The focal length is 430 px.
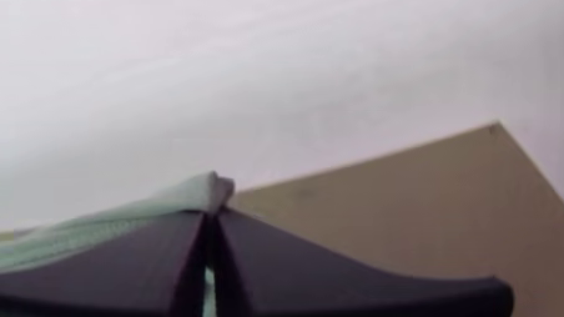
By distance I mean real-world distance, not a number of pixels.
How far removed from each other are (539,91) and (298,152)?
0.431 metres

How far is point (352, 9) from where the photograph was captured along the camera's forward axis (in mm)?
548

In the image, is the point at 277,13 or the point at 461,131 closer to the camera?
the point at 277,13

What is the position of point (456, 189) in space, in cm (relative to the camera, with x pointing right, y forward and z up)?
(22.4, 52.0, -4.4)

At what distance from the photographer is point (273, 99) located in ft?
1.999

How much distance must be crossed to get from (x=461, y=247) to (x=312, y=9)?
13.84 inches

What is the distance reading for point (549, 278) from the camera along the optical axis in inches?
14.48

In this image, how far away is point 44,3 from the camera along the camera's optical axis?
1.660ft

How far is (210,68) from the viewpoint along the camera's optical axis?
57.9cm

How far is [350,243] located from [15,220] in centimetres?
62.7

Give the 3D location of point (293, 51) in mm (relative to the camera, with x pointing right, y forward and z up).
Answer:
(18, 575, 145)

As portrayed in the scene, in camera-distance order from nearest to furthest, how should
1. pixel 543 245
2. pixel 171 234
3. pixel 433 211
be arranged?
1. pixel 171 234
2. pixel 543 245
3. pixel 433 211

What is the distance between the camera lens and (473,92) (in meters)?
0.626

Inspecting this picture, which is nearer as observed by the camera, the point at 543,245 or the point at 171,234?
the point at 171,234

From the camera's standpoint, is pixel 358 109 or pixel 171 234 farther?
pixel 358 109

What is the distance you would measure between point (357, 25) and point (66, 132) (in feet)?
1.545

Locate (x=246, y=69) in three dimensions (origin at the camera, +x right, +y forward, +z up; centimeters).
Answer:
(-4.8, 58.4, 12.3)

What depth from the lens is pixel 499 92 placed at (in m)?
0.629

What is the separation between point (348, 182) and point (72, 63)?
43.1 centimetres

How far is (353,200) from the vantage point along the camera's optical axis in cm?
56.4

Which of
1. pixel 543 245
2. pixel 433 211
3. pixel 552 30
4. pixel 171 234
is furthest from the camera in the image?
pixel 552 30

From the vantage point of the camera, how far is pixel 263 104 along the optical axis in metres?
0.613

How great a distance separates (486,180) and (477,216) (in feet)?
0.213
